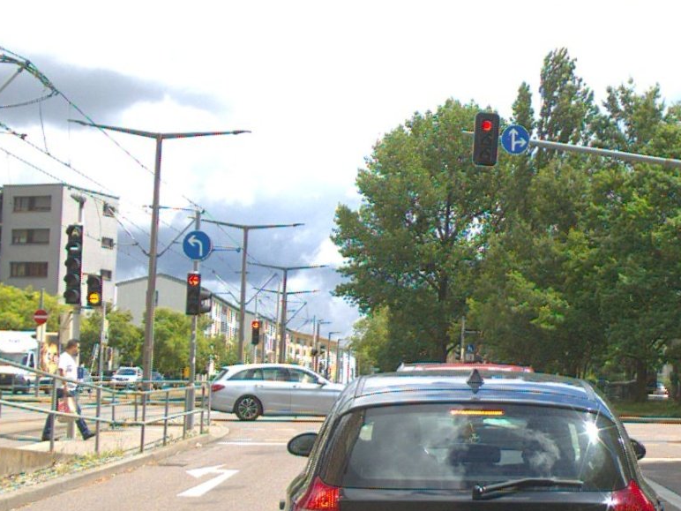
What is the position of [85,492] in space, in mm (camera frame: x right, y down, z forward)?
(-2811, 2507, 16041)

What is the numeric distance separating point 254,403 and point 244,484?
64.5 feet

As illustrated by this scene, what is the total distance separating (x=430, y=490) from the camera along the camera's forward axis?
206 inches

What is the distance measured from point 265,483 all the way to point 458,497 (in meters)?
12.4

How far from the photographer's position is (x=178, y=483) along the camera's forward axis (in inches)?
688

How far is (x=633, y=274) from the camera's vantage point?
55.7m

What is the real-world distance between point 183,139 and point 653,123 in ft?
84.5

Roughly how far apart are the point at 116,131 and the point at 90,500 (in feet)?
132

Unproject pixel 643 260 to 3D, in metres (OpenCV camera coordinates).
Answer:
(12.20, 0.18, 56.77)

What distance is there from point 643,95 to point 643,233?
1352cm

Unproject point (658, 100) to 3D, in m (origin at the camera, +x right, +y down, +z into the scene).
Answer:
(15.97, -7.47, 71.00)

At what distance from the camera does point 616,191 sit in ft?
200

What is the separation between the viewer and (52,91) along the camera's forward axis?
3144 centimetres

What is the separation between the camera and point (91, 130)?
177ft

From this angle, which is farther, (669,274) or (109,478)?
(669,274)

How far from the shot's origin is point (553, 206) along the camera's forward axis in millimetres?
69757

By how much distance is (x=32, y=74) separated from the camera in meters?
30.1

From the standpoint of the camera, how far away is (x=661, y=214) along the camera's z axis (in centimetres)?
6303

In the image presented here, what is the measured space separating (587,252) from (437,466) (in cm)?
6105
